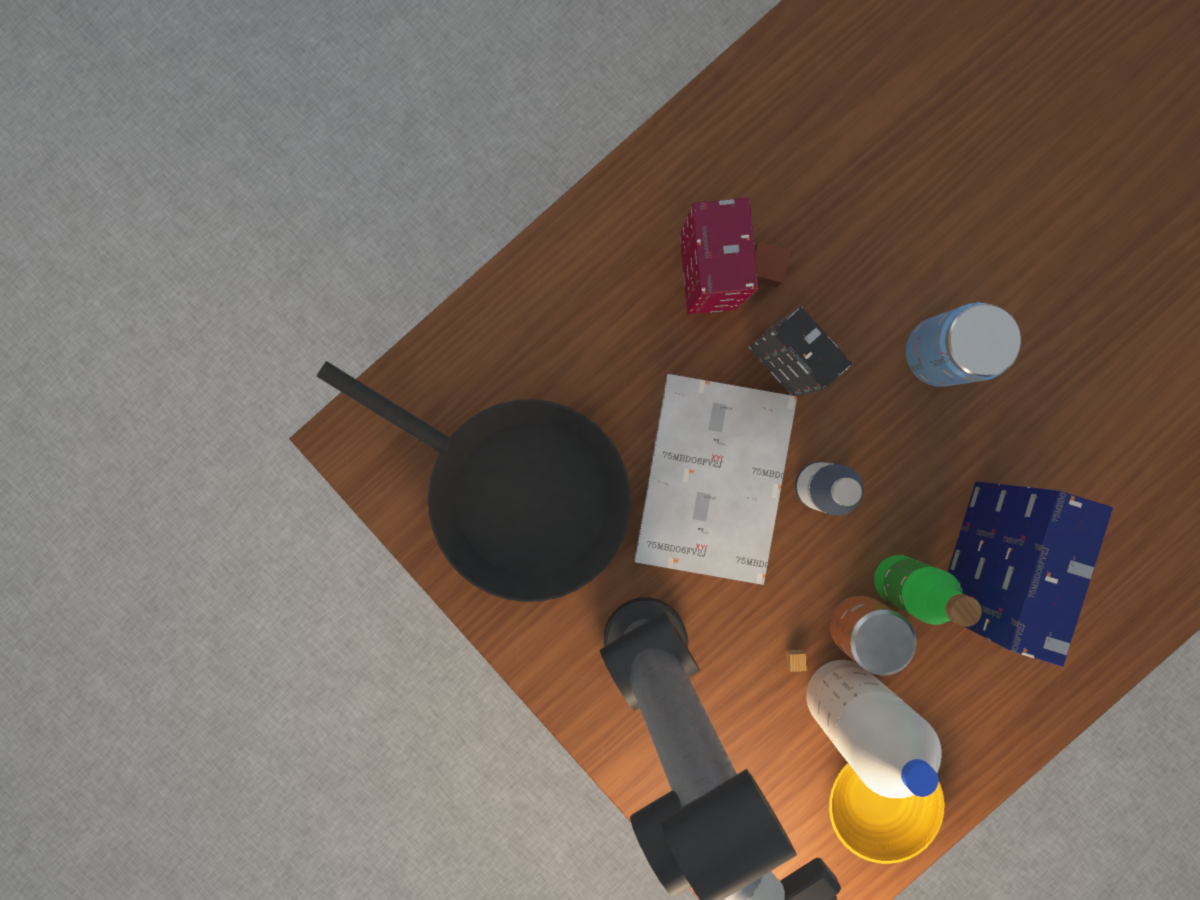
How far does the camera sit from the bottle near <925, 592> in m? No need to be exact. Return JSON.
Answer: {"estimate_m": 1.1}
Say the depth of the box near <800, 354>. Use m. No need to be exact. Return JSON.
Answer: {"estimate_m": 1.1}
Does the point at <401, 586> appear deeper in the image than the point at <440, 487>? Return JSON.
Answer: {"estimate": true}
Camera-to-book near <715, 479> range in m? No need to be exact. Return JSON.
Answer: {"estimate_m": 1.2}
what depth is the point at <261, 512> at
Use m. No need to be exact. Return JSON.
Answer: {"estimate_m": 1.9}
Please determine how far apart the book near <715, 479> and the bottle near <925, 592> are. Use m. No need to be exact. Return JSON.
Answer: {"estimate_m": 0.3}
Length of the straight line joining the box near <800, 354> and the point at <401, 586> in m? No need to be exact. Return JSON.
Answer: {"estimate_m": 1.1}
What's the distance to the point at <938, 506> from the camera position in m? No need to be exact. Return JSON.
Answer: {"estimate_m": 1.2}
